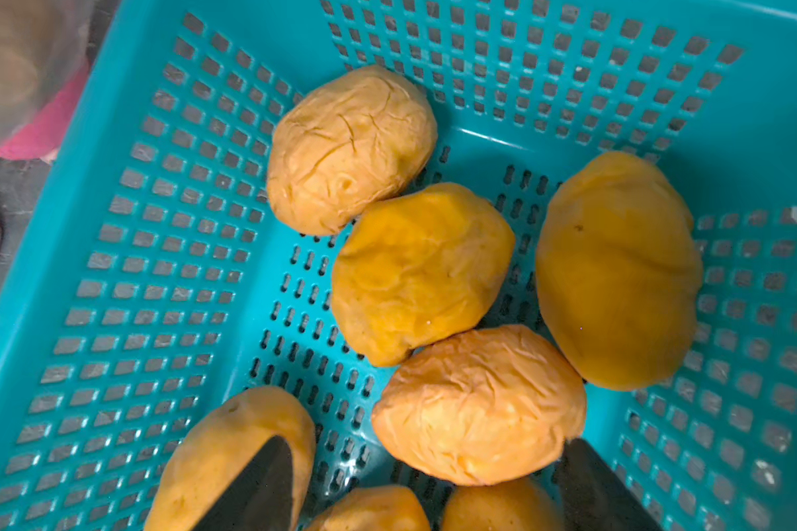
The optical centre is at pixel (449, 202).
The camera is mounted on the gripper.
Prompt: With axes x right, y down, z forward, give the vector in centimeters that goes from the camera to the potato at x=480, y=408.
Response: [1.7, 7.1, 16.5]

